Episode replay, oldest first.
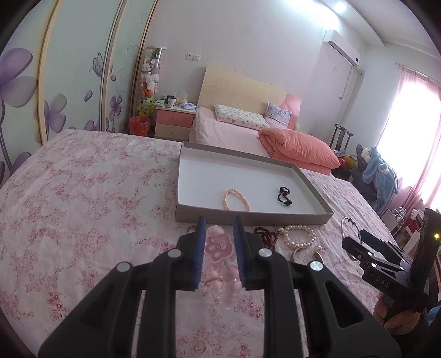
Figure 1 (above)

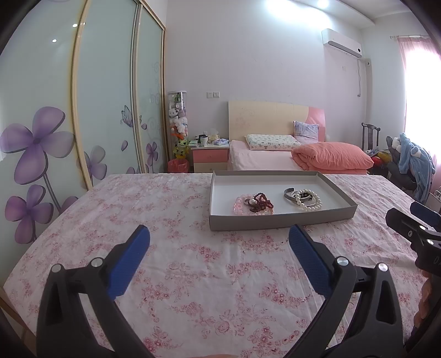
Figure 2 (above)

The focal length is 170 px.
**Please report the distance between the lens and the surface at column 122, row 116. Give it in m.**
~1.18 metres.

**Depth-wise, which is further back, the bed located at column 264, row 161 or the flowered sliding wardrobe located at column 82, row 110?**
The bed.

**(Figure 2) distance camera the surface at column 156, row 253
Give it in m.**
~0.24 metres.

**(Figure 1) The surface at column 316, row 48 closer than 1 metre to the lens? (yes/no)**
No.

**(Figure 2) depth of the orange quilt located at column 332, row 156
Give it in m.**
~1.13 metres.

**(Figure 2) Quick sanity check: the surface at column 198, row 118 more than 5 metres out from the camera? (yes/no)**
No.

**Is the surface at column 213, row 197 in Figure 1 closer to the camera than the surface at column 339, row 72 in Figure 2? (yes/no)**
Yes.

